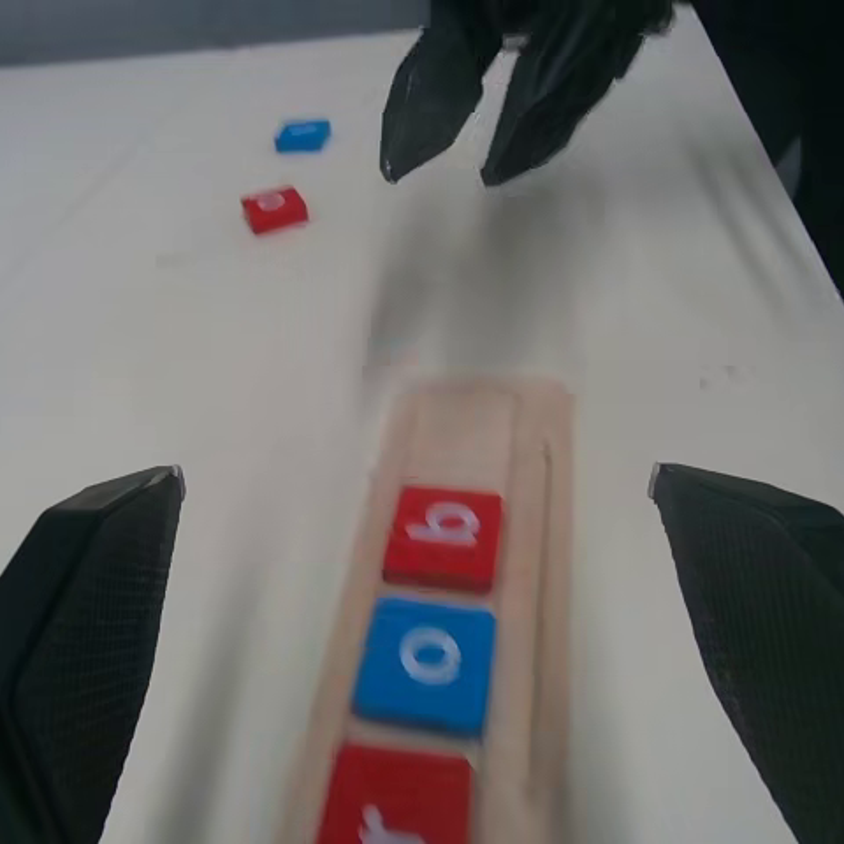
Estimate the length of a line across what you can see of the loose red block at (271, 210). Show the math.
Actual size ≈ 3.1 cm
Edge pixels: (244, 217), (304, 203)
Size in pixels = √((304 - 244)² + (217 - 203)²) = 62 px
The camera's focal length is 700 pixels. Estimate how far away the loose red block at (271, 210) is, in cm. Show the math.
Distance from the camera = focal length · actual size / size in pixels = 700 · 3.1 / 62 = 35.0 cm
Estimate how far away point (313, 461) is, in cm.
23.5
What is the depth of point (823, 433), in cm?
22.4
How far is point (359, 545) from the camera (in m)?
0.203
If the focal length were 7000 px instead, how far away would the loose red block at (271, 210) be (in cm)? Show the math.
Distance from the camera = focal length · actual size / size in pixels = 7000 · 3.1 / 62 = 350.0 cm
